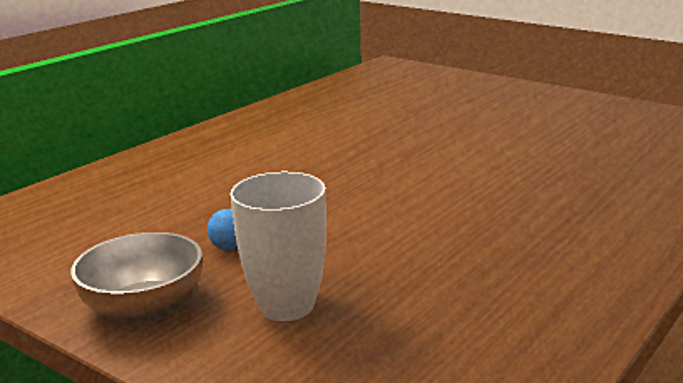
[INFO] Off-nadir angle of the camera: 66 deg
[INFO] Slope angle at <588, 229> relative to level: 0 deg
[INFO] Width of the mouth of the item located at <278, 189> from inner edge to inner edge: 3.0 inches
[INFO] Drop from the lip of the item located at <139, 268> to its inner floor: 1.6 inches
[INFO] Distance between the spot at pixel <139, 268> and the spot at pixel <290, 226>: 7.8 inches
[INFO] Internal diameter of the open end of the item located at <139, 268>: 4.1 inches
